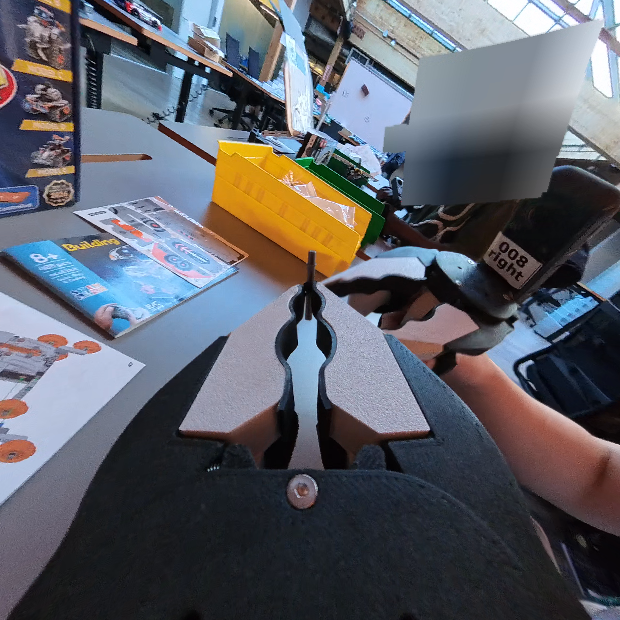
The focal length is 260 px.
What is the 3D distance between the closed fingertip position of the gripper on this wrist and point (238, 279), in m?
0.230

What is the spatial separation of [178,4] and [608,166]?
7.966m

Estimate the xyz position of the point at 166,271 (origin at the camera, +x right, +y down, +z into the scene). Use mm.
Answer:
(-166, -45, 302)

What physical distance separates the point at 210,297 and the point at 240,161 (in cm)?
25.5

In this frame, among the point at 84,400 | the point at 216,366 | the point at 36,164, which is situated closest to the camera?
the point at 216,366

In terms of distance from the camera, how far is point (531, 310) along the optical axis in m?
4.882

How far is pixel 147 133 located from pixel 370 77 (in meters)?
3.532

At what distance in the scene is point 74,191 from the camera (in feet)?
0.971

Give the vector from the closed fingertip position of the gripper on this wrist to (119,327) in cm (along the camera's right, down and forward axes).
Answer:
(-16.3, 2.9, 7.1)

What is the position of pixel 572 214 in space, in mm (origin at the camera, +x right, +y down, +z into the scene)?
(155, -56, 154)

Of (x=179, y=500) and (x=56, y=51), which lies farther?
(x=56, y=51)

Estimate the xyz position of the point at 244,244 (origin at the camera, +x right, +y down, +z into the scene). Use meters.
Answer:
(-0.109, -0.110, 0.437)

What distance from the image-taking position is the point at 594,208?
0.144 m

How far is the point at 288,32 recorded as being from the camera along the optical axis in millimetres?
986

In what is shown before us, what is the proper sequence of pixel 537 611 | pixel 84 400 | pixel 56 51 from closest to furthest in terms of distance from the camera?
pixel 537 611, pixel 84 400, pixel 56 51

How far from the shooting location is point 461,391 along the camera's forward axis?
0.940 ft

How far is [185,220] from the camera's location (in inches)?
15.75

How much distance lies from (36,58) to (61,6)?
0.044 meters

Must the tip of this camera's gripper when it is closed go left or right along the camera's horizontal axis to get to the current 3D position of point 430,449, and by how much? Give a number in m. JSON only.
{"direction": "right", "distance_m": 0.029}

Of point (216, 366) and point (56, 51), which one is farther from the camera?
point (56, 51)

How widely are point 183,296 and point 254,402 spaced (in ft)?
0.824

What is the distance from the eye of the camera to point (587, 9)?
13.942ft

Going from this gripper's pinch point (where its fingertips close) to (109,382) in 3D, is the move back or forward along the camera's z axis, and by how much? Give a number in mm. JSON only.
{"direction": "forward", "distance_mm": 41}

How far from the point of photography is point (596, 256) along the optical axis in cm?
492.0

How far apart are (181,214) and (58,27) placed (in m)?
0.213

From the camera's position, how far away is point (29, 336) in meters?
0.190
